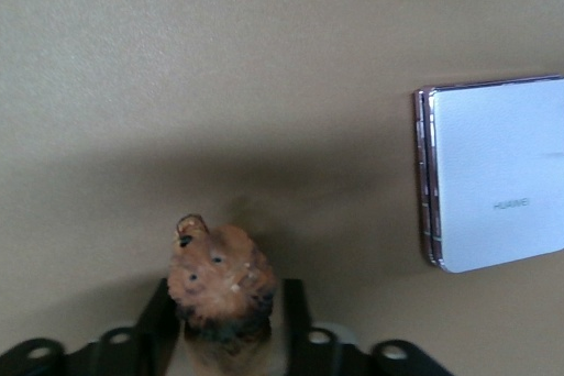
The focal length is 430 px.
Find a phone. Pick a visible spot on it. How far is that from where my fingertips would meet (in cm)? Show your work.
Where the fingertips would meet: pixel (230, 304), depth ≈ 16.4 cm
Phone: pixel (496, 174), depth ≈ 19.7 cm
Ahead = object depth - fingertip depth = 19.7 - 16.4 = 3.3 cm
Right of the fingertips ≈ 12.1 cm
Down from the fingertips ≈ -4.8 cm
Straight-line distance = √(ahead² + right² + down²) = √(3.3² + 12.1² + (-4.8)²) = 13.4 cm
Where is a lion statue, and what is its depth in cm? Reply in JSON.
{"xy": [224, 299], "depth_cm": 12.7}
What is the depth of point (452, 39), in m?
0.199
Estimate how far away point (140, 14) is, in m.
0.174
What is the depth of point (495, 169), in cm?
19.6
